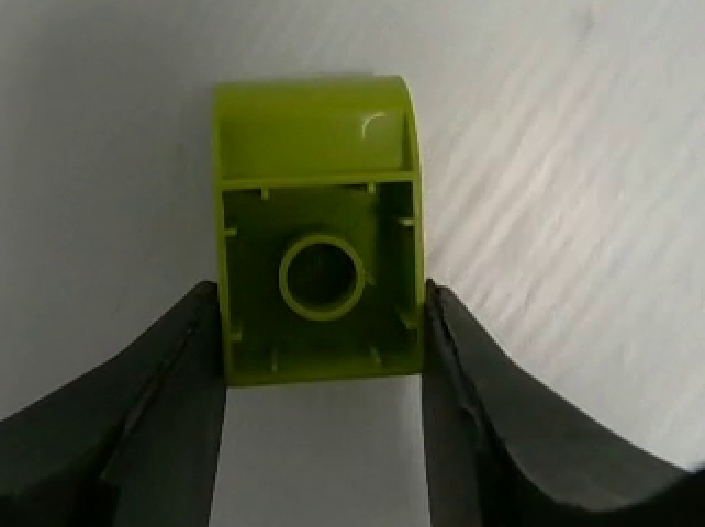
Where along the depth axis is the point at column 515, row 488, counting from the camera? About 7.0 cm
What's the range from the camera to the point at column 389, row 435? About 17.0 cm
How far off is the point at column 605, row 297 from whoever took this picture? About 16.8 cm
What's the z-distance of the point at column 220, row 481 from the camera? About 17.0 cm
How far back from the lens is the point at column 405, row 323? About 13.7 cm
